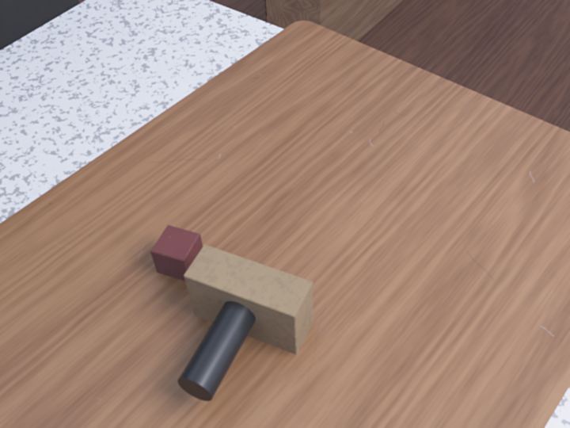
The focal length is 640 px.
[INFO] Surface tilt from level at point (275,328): 90 deg
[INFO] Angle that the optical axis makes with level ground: 48 deg
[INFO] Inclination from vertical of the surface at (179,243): 90 deg
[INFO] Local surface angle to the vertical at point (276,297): 90 deg
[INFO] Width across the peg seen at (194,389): 2.0cm
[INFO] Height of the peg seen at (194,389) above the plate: 5.1cm
